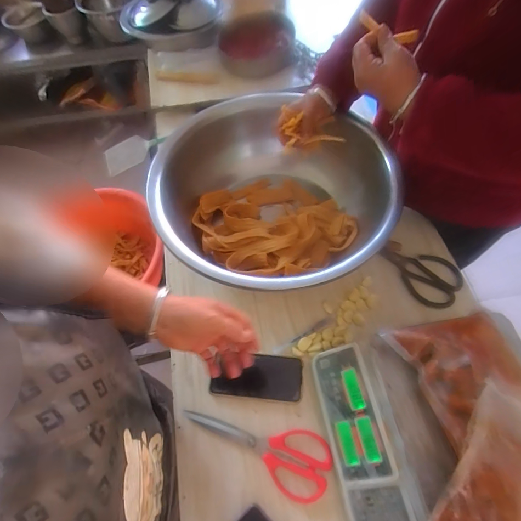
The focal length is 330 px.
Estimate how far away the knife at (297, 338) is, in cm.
62.0
